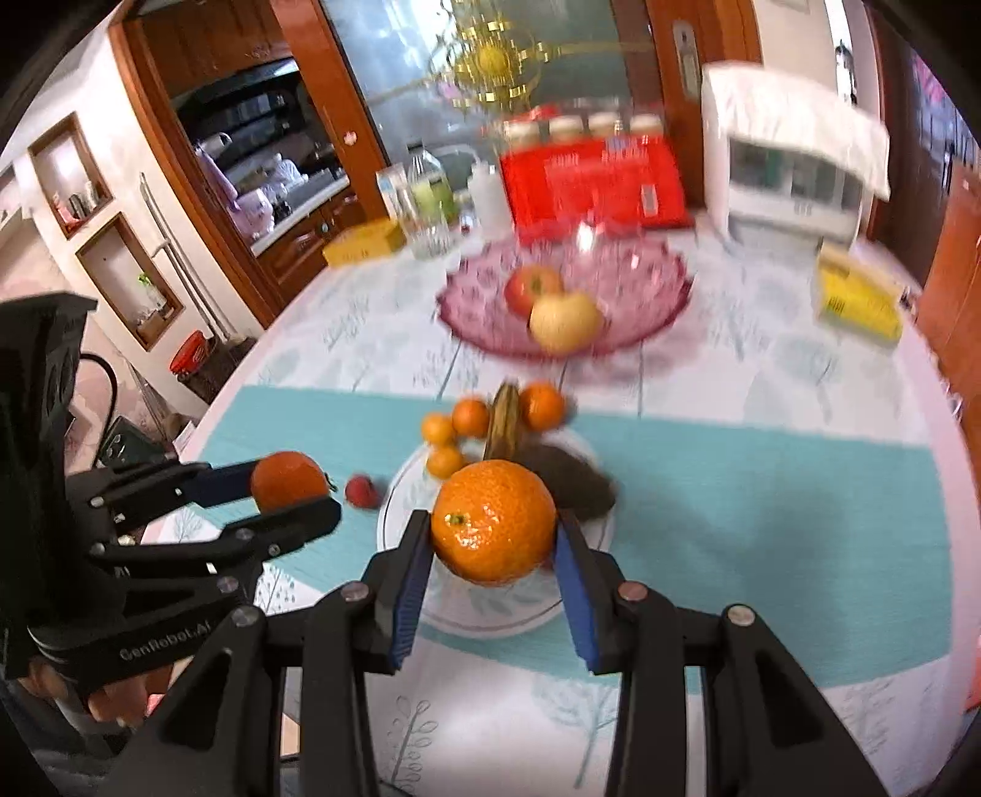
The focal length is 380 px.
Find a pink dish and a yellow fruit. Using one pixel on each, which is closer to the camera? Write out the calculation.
Pink dish: at (638, 283), depth ≈ 39.6 cm
Yellow fruit: at (567, 322), depth ≈ 34.2 cm
Compare the depths: 34.2 < 39.6
Answer: yellow fruit
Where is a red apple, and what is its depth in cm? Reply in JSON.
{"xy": [529, 283], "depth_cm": 39.5}
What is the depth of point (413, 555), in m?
0.093
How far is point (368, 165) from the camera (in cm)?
68.7
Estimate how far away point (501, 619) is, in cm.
25.0
